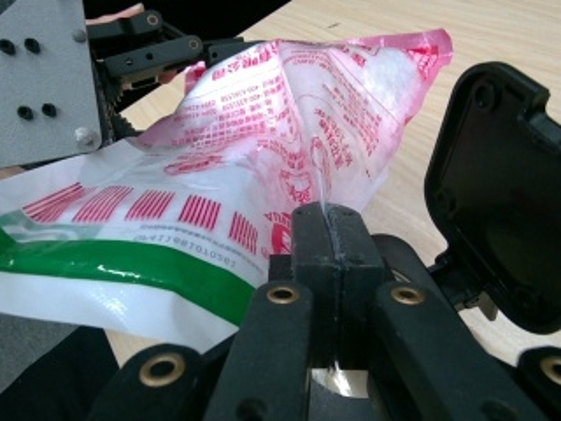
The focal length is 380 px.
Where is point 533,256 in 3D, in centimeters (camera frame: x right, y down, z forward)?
(8.0, 1.5, 11.8)

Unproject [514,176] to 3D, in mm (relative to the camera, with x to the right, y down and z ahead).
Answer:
(73, -11, 117)

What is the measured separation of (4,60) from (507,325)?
0.258 metres

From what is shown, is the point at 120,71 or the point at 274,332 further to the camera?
the point at 120,71

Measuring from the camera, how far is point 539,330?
0.396 feet

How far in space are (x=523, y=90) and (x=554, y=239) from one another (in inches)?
1.73

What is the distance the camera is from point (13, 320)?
1199mm

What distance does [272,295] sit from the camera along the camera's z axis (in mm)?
73

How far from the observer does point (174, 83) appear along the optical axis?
0.482 m

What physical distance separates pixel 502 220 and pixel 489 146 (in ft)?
0.084

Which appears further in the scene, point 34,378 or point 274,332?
point 34,378

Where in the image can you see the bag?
(269, 132)

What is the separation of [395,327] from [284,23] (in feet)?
1.665

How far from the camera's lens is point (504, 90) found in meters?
0.113

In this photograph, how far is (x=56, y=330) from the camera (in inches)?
44.41

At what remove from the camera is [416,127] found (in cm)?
32.4

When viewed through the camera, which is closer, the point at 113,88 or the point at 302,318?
the point at 302,318

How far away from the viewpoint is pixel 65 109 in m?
0.122
